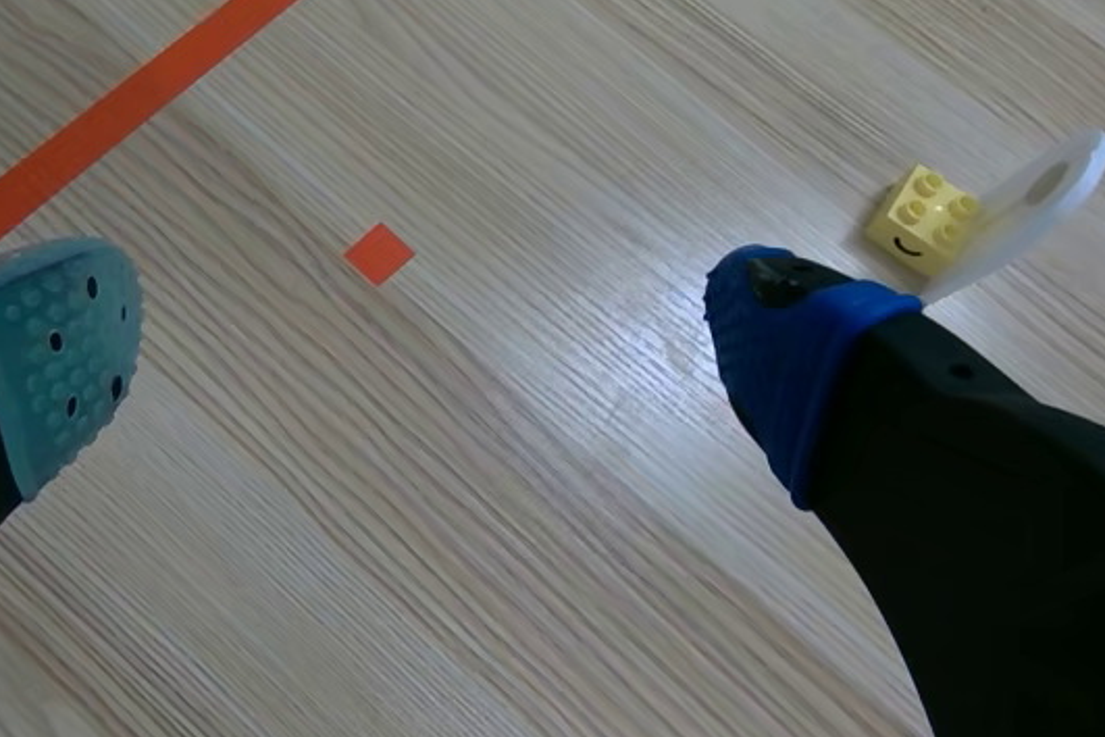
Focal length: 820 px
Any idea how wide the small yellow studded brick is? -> ~35 millimetres
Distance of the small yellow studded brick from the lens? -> ~341 millimetres
